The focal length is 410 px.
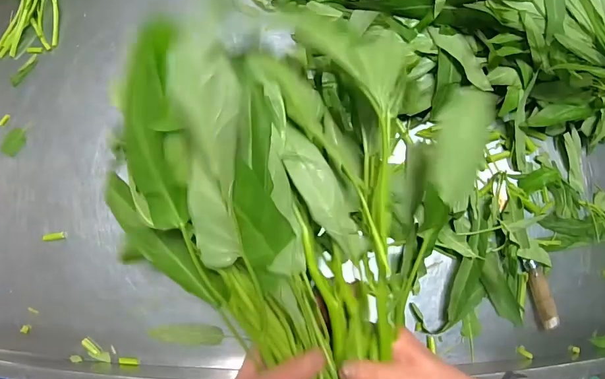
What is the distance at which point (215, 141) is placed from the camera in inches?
7.74

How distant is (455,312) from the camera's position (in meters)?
0.42

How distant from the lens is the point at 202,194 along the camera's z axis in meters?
0.21

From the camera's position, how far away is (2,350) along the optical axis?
37.2cm

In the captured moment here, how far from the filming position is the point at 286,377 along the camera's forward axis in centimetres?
25.3

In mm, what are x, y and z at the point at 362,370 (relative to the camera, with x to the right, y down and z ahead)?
(45, 122, 260)

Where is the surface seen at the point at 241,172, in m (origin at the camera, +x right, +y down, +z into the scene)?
(-0.034, -0.010, 0.229)

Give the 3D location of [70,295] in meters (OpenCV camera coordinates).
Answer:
(-0.263, 0.114, 0.398)

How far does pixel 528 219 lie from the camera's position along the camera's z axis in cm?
45.9

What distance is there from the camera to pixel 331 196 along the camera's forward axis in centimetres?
25.7

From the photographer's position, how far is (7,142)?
0.41 m

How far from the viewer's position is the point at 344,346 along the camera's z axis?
0.27m
